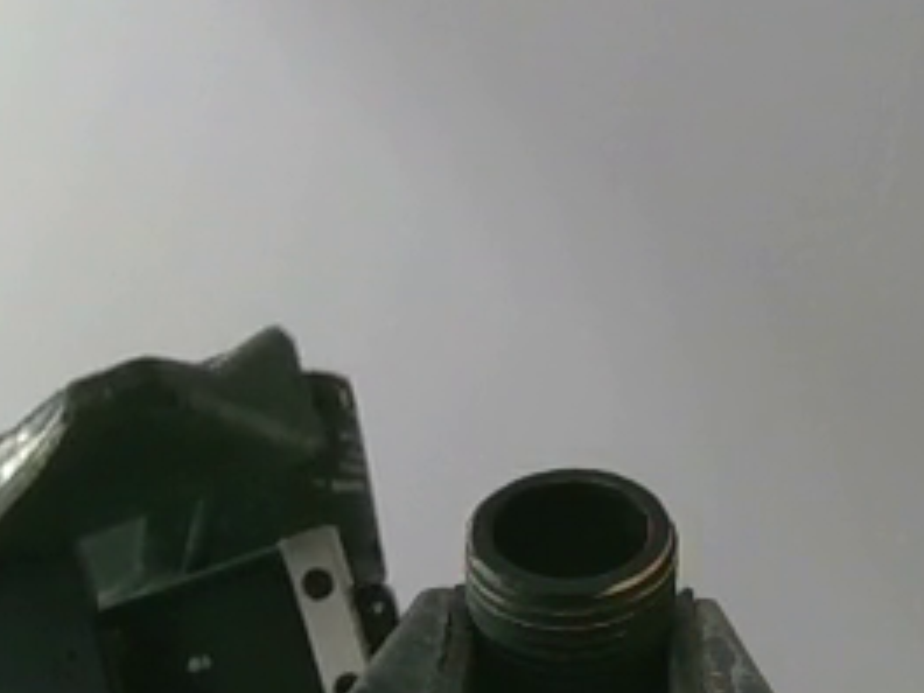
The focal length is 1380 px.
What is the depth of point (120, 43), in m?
0.617
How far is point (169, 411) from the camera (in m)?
0.187
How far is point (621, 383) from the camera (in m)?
0.571
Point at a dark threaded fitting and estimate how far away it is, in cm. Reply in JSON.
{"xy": [575, 551], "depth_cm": 13.4}
